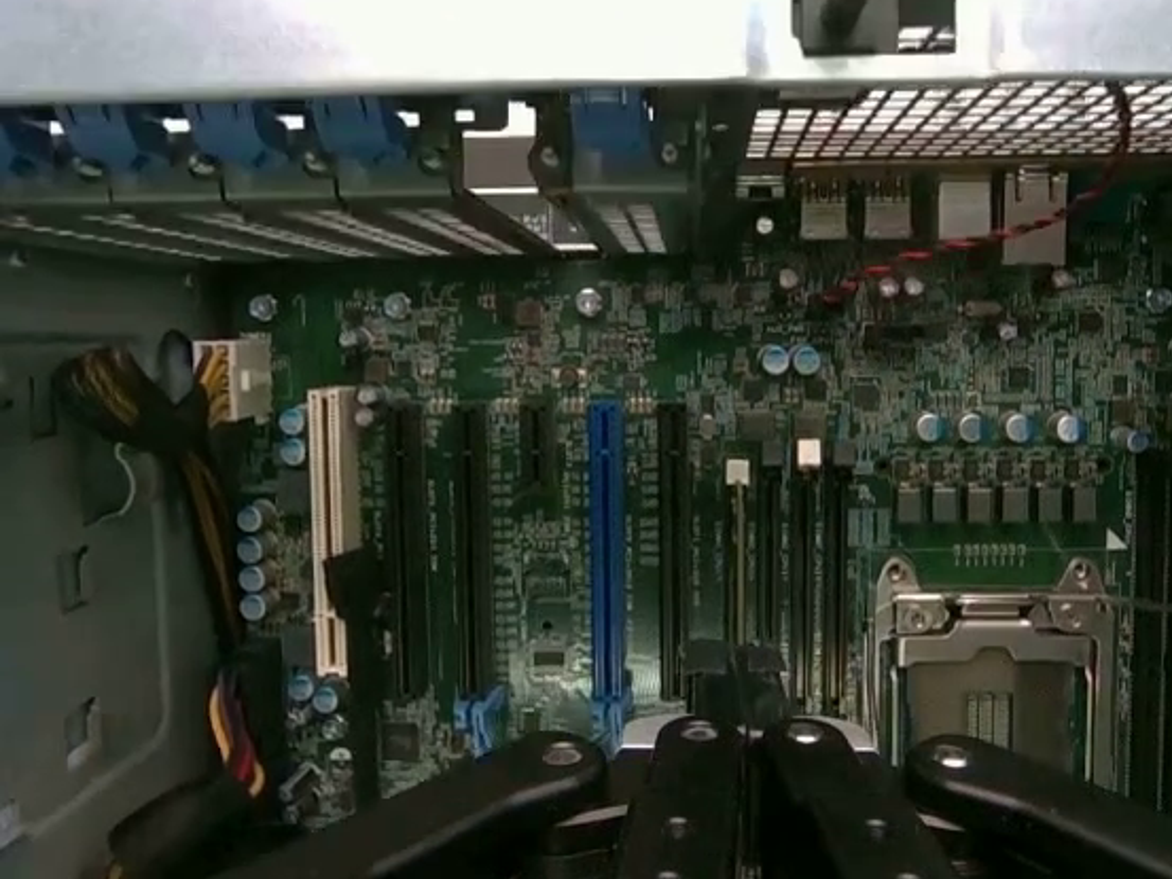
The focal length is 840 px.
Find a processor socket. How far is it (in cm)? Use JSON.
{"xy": [1005, 670], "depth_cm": 25.3}
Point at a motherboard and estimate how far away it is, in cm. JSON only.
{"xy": [535, 475], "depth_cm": 24.8}
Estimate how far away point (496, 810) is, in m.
0.085
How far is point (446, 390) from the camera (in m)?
0.256
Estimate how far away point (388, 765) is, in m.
0.263
